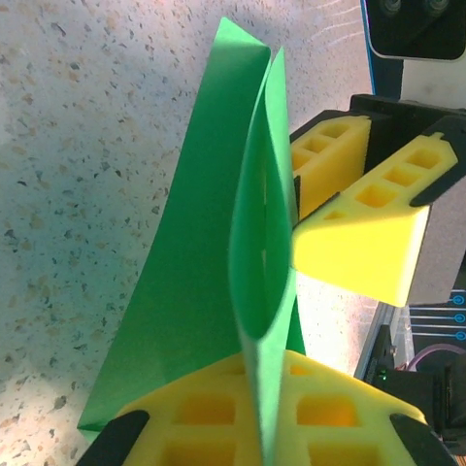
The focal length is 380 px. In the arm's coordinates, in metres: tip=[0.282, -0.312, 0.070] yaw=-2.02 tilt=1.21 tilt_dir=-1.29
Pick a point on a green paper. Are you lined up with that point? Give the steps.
Green paper: at (212, 300)
Where the gripper would land if lowered straight down: (178, 363)
Gap right in the picture ≈ 0.002 m
Gap up in the picture ≈ 0.017 m
Picture right, in the arm's axes = (cos(yaw), sin(yaw)) = (cos(-2.02), sin(-2.02)) = (-0.434, -0.901)
Picture up, in the arm's axes = (-sin(yaw), cos(yaw)) = (0.901, -0.434)
Move = gap right × picture right + gap up × picture up = 0.002 × (-0.434, -0.901) + 0.017 × (0.901, -0.434) = (0.014, -0.009) m
New position = tip + move = (0.282, -0.312) + (0.014, -0.009) = (0.296, -0.321) m
Distance to move = √(0.014² + (-0.009)²) = 0.017 m
Lined up (within 0.02 m)? 0.017 < 0.02, so yes
